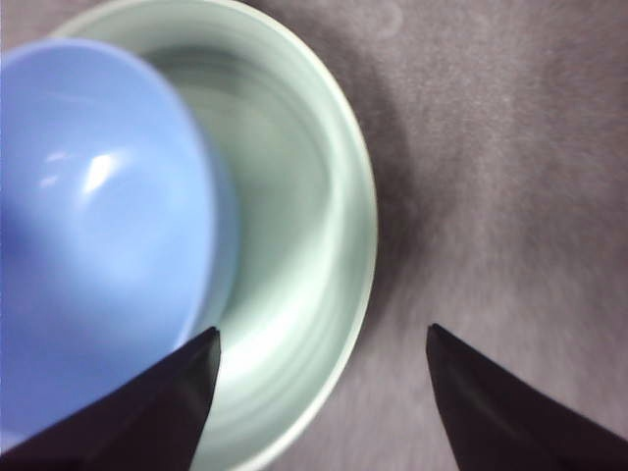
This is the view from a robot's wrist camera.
To touch the blue bowl at pixel (121, 218), the robot must shift its gripper 0.091 metres left, 0.007 metres up and 0.084 metres forward.
For the fingertips to be even with the green plate at pixel (269, 103), the arm must advance 0.091 metres.
Along its own axes, the gripper should go toward the green plate at pixel (269, 103) by 0.023 metres left and 0.056 metres up.
